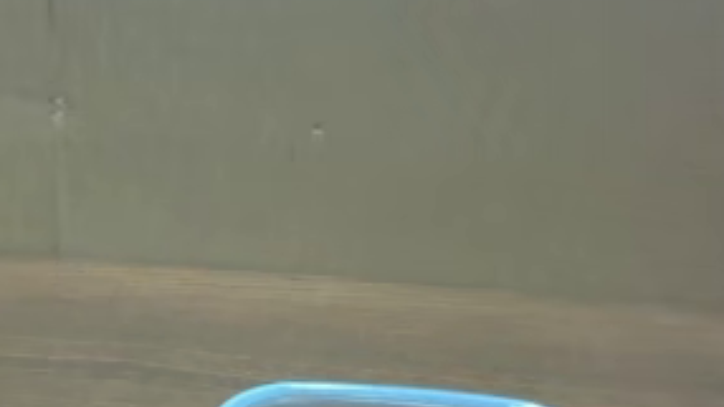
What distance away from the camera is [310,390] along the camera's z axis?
1.115 feet

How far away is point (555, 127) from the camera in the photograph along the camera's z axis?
0.614 meters

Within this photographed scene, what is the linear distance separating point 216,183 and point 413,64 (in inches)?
6.39

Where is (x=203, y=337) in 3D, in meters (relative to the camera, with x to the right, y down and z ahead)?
(-0.102, 0.086, 0.518)

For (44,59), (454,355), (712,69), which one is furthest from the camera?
(712,69)

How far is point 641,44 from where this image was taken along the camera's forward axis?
0.601 m

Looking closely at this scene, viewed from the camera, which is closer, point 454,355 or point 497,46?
point 454,355

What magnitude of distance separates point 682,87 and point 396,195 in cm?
20.1

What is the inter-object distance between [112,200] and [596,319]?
1.181ft

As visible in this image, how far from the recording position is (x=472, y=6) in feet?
1.919

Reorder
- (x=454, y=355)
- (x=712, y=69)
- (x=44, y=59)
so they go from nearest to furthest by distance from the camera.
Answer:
(x=454, y=355) → (x=44, y=59) → (x=712, y=69)

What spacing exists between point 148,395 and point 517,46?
34.1cm

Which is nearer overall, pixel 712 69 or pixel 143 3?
pixel 143 3

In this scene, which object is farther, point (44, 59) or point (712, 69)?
point (712, 69)

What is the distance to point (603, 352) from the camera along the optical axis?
56.5 centimetres

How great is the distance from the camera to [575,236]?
641 millimetres

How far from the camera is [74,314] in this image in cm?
52.8

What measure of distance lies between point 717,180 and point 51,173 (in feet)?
1.569

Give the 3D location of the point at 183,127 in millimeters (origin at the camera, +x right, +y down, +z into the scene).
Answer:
(-131, -55, 594)

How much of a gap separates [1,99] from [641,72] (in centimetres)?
44.7

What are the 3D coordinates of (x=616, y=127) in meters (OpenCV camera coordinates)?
(0.170, -0.050, 0.618)

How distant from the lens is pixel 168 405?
17.31 inches

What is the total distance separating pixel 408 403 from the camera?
345 millimetres
